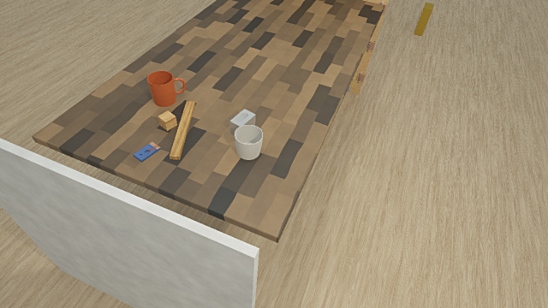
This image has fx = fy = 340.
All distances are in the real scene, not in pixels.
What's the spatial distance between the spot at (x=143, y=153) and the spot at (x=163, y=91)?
249 mm
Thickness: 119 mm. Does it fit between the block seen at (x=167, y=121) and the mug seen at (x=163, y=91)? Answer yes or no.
no
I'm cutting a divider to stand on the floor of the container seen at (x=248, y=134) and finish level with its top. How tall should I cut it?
75 mm
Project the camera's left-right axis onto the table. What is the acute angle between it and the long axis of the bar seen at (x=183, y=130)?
89°
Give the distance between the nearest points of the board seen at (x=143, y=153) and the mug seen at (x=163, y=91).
186 mm
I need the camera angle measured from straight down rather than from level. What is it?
43°
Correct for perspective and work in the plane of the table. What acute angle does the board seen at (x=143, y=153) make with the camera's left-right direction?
54°
